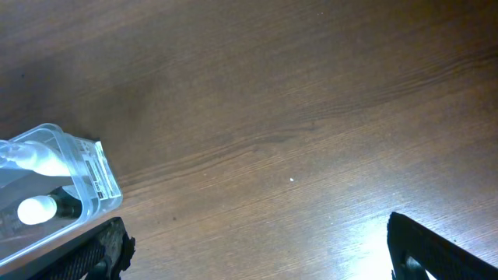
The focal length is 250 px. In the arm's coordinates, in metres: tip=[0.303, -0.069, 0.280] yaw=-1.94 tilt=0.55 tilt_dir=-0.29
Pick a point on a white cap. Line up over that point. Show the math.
White cap: at (36, 209)
Where the gripper would land: (256, 185)
Offset right in the image ~ -0.245 m
Offset up in the image ~ -0.024 m
Image right, in the arm's axes = (cos(yaw), sin(yaw)) = (cos(-1.94), sin(-1.94)) = (-0.361, -0.933)
Image up, in the arm's axes = (-sin(yaw), cos(yaw)) = (0.933, -0.361)
Move = offset right * image right + offset up * image up = -0.245 * (-0.361, -0.933) + (-0.024) * (0.933, -0.361) = (0.066, 0.237) m
Target = tip + move = (0.303, -0.069) + (0.066, 0.237) = (0.369, 0.168) m
Distance to move = sqrt(0.066**2 + 0.237**2) = 0.246 m
Lined up before the move (within 0.02 m)? 0.246 >= 0.02, so no
